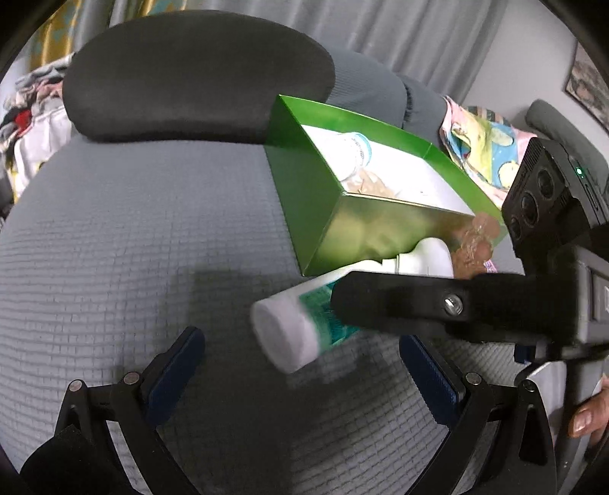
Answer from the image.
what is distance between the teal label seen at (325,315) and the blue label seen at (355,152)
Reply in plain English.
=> Just about 19.2 cm.
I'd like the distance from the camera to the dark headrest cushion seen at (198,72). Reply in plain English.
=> Maybe 19.5 cm.
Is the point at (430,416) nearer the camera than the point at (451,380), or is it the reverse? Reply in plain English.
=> That's the point at (451,380).
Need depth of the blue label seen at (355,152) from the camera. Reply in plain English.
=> It's about 22.8 cm away.
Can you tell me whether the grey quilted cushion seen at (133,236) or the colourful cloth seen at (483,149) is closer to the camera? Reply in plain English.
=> The grey quilted cushion is closest.
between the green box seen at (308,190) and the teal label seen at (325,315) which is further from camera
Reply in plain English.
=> It's the green box.
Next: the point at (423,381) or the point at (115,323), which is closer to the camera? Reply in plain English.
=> The point at (423,381) is nearer.
